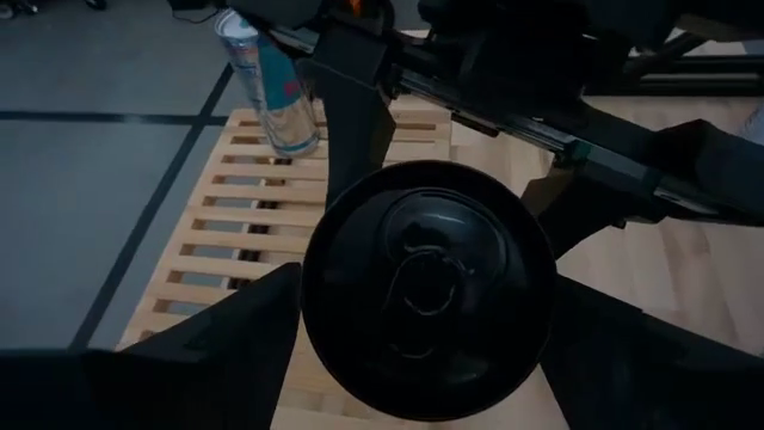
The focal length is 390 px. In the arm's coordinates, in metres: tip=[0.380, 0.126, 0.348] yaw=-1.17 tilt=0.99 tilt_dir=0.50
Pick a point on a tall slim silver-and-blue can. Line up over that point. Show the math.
Tall slim silver-and-blue can: at (269, 83)
Going straight down, the gripper lands at: (420, 286)
Offset right in the image: about -0.119 m
Offset up in the image: about 0.231 m
Image right, in the arm's axes = (cos(yaw), sin(yaw)) = (cos(-1.17), sin(-1.17)) = (0.390, -0.921)
Image up, in the arm's axes = (-sin(yaw), cos(yaw)) = (0.921, 0.390)
Move = offset right * image right + offset up * image up = -0.119 * (0.390, -0.921) + 0.231 * (0.921, 0.390) = (0.166, 0.200) m
New position = tip + move = (0.380, 0.126) + (0.166, 0.200) = (0.546, 0.326) m
Distance to move = sqrt(0.166^2 + 0.200^2) = 0.260 m
Lined up already (within 0.02 m)? 0.260 >= 0.02, so no
